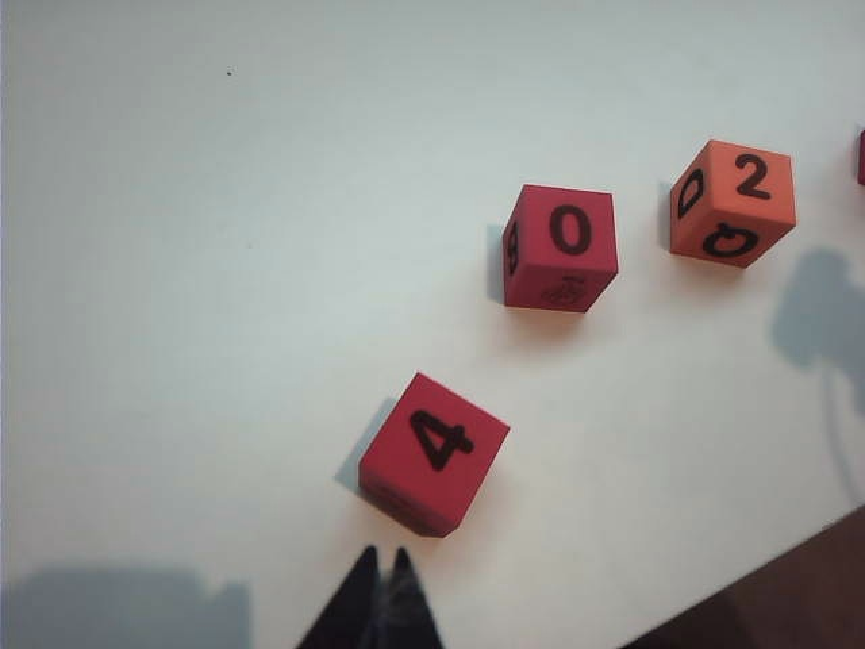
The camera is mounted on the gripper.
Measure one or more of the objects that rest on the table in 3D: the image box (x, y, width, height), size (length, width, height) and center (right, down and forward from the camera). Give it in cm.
- red cube: [358, 373, 152, 164], [5.4, 5.0, 5.0], [-0.2, 6.6, 29.2] cm
- red cube: [503, 185, 115, 127], [5.4, 5.2, 5.0], [6.8, -3.9, 34.8] cm
- orange cube: [670, 141, 126, 127], [5.5, 5.2, 5.0], [17.9, -7.1, 37.6] cm

